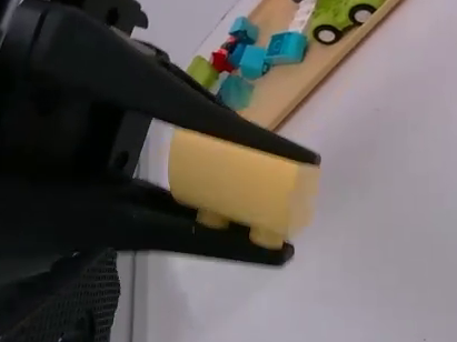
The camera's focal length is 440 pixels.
Question: How far sideways, vertically and forward or back is the pale yellow block at 259,190 from the tool tip (inches)? Number only. Positive means right and down and forward.
Answer: [-0.3, -0.2, +0.8]

